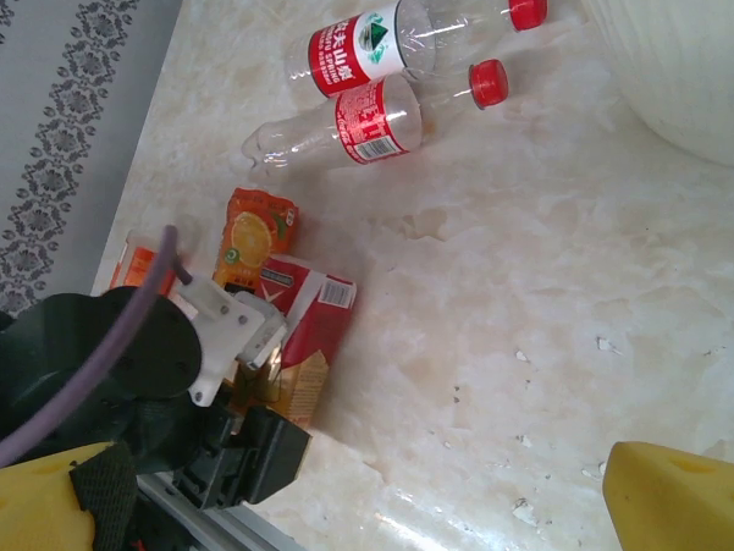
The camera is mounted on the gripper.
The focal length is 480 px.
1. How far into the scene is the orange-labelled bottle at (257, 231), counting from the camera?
About 42.1 cm from the camera.
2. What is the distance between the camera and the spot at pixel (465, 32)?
Roughly 40.4 cm.
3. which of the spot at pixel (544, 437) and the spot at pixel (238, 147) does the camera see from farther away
Looks like the spot at pixel (238, 147).
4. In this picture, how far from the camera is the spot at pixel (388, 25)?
37.0 cm.
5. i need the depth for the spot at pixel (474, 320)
Close to 34.2 cm.
